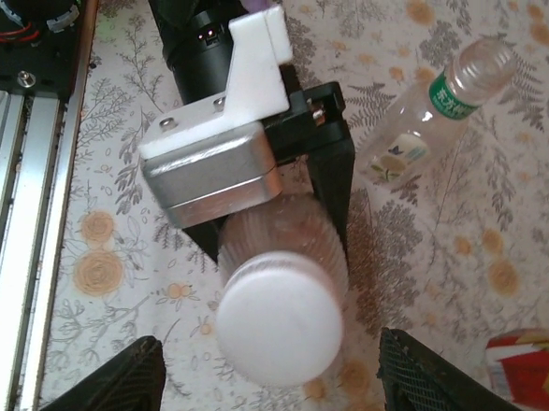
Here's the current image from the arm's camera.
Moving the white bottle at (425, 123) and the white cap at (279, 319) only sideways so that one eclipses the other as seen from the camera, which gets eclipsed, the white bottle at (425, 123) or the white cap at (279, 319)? the white bottle
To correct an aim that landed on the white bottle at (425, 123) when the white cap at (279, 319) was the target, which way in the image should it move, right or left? left
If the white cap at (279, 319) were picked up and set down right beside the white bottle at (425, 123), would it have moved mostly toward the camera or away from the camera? away from the camera
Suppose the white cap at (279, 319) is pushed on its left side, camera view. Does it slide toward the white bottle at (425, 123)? yes
